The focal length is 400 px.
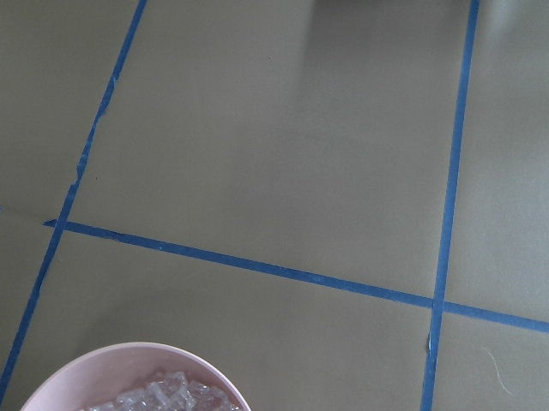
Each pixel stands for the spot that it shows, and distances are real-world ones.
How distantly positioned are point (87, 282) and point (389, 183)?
1.093 feet

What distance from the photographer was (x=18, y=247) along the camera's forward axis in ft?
1.377

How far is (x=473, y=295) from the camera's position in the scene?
0.396 m

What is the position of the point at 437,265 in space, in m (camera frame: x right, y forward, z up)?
(0.164, 0.404, -0.062)

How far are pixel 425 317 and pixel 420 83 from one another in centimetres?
25.9

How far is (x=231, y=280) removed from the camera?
406 millimetres

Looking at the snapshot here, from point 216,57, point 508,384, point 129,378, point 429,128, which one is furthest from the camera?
point 216,57

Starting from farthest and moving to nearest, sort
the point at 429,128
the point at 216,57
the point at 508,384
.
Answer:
the point at 216,57 > the point at 429,128 > the point at 508,384

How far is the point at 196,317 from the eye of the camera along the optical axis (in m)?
0.398

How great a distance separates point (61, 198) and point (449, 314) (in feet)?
1.388

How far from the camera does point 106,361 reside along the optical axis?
316 mm

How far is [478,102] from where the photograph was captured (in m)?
0.447

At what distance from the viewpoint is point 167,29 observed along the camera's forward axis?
48.1 cm

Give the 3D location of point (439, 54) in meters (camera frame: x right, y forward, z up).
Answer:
(0.192, 0.463, 0.176)

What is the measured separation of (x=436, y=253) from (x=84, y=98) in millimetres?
428

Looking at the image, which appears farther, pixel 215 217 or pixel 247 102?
pixel 247 102

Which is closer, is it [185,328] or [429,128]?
[185,328]

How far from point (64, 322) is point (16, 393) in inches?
3.06

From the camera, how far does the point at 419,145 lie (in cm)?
43.6

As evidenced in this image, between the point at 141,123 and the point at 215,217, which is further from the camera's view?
the point at 141,123

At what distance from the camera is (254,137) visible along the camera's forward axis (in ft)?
1.456

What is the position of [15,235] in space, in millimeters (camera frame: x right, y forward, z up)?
(-278, 423, -33)
